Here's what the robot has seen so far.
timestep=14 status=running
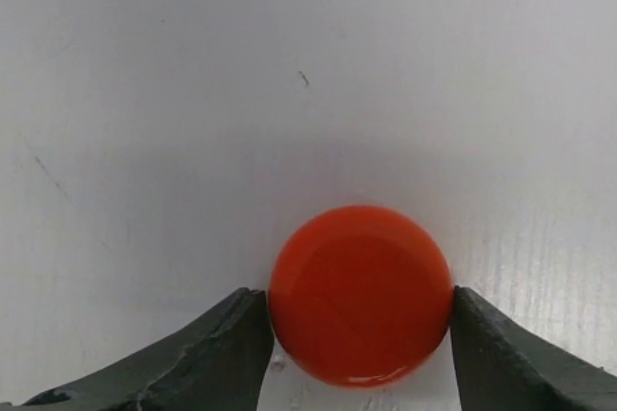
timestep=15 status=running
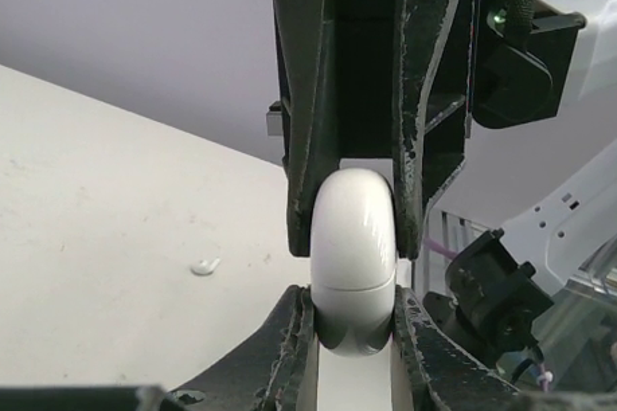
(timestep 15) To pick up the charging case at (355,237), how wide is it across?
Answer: 2.0 centimeters.
